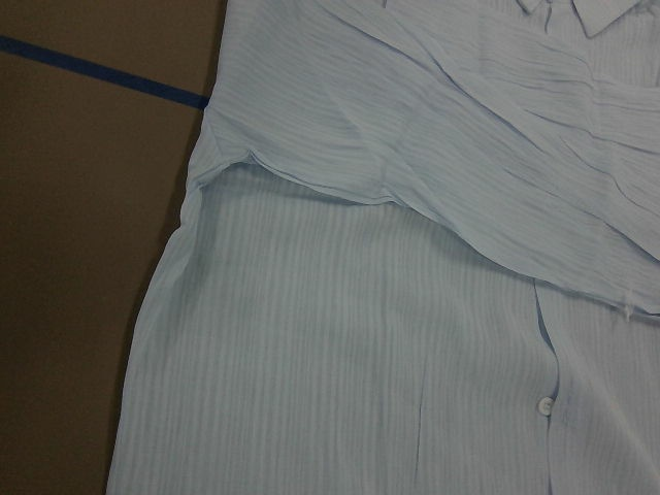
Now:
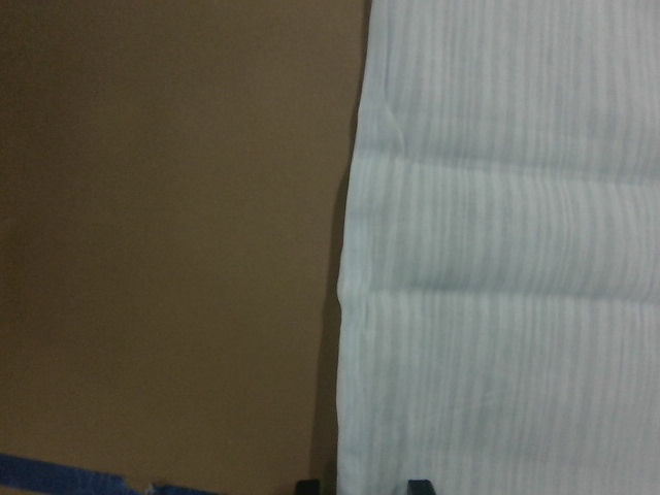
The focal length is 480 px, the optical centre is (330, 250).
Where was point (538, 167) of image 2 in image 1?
out of view
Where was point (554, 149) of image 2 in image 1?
out of view
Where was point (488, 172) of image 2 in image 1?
out of view
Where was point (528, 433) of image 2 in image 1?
out of view
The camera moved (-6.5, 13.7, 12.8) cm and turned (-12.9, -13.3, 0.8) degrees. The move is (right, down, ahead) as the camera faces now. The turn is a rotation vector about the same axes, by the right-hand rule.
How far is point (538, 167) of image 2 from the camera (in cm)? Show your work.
Same point in image 1: out of view, so can't triangulate
Depth: about 16.1 cm
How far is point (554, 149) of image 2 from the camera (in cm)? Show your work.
Same point in image 1: out of view, so can't triangulate
Depth: about 16.1 cm
